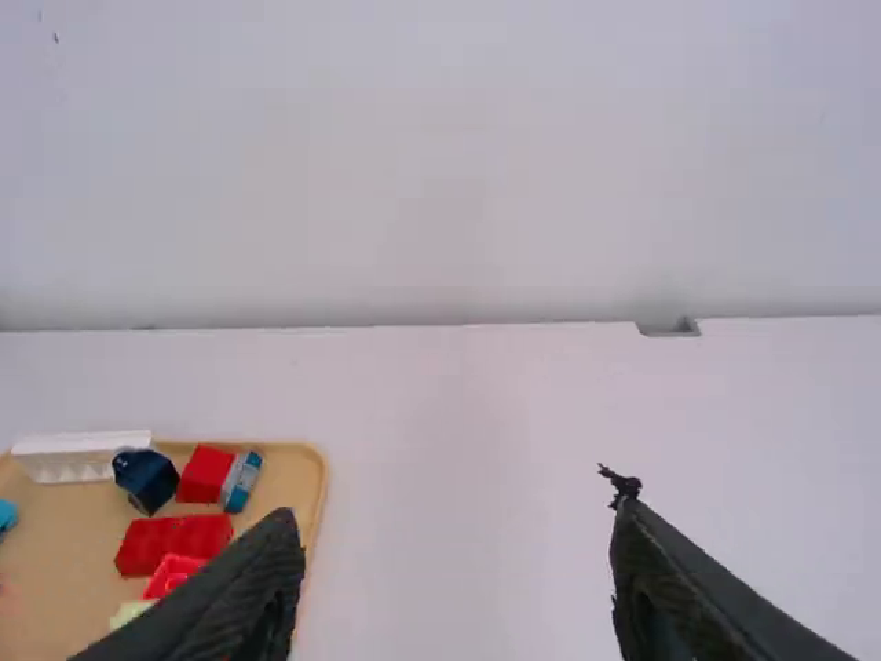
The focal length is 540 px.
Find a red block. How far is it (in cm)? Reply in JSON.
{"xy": [203, 475], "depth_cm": 38.5}
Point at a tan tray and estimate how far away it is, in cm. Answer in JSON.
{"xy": [62, 588], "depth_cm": 34.2}
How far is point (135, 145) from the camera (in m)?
0.494
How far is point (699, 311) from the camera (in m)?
0.623
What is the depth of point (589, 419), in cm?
47.2
